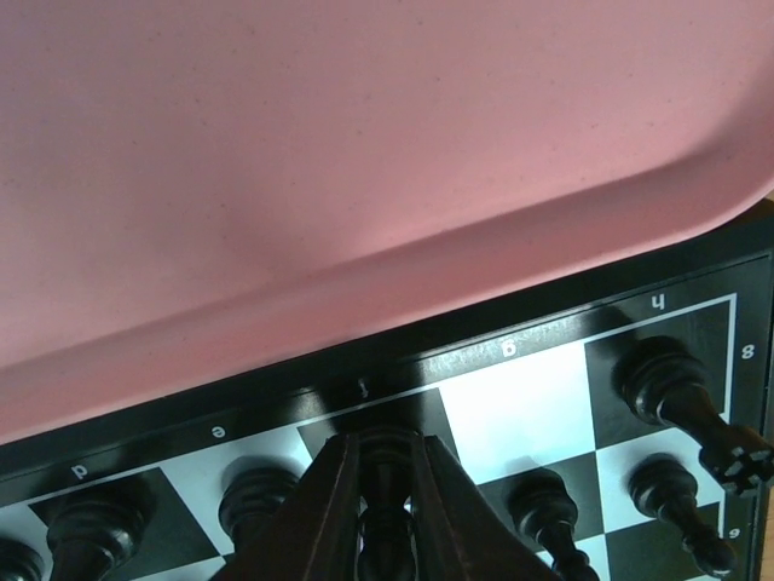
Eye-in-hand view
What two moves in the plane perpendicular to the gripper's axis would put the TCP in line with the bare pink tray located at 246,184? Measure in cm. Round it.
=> You'd move 3 centimeters left and 5 centimeters up.
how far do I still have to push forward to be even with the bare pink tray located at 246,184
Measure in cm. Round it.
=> Approx. 2 centimeters.
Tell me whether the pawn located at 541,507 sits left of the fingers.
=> No.
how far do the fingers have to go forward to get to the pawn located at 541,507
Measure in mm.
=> Approx. 8 millimeters.
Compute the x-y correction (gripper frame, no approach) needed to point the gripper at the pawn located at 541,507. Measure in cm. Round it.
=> It's 4 centimeters right and 2 centimeters down in the gripper's frame.
